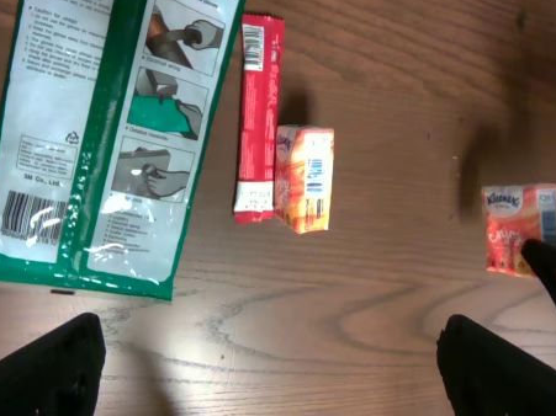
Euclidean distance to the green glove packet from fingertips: 8.6 in.
